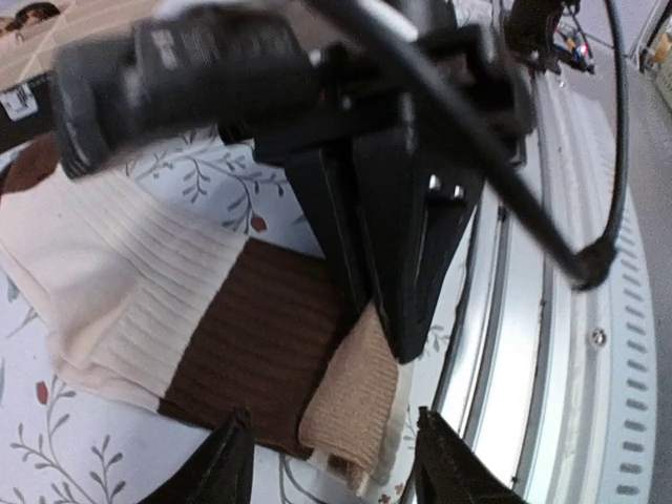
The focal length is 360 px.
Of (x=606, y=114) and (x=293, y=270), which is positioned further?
(x=606, y=114)

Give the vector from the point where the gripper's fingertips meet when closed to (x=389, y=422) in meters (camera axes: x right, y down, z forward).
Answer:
(0.019, 0.009, 0.019)

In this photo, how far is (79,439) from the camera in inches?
4.17

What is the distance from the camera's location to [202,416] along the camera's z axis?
0.384ft

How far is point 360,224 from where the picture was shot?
0.406ft

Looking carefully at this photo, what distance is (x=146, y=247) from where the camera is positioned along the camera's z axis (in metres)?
0.159

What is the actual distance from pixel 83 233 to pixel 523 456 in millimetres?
236

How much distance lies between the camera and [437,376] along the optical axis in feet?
0.443

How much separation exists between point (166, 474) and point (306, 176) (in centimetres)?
12.1

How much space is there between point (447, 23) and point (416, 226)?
7.9 cm

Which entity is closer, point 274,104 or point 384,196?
point 274,104

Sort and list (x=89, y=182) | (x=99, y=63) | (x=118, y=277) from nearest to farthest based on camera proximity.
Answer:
(x=99, y=63)
(x=118, y=277)
(x=89, y=182)

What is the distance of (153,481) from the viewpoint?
0.103 metres

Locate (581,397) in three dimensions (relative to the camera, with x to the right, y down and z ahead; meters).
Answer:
(0.114, 0.069, 0.128)

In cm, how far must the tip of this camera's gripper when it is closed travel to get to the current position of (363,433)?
0.9

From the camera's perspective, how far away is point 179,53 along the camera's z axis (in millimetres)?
47

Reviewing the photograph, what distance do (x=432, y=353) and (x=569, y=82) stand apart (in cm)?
35.1

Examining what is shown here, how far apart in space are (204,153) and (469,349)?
175mm

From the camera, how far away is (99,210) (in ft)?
0.556

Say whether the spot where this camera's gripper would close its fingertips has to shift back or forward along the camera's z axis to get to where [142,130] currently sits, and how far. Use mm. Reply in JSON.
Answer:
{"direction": "back", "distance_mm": 46}

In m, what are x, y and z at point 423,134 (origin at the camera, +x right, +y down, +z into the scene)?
(0.026, -0.032, 0.096)

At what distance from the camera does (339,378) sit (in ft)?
0.349

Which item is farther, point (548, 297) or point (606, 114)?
point (606, 114)

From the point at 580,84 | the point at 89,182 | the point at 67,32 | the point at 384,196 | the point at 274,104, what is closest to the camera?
the point at 274,104

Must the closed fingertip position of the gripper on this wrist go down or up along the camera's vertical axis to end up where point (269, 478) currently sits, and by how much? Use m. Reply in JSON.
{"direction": "down", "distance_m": 0.031}

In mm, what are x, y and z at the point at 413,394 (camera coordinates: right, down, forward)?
(31, 58, 130)

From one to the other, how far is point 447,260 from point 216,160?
0.138m
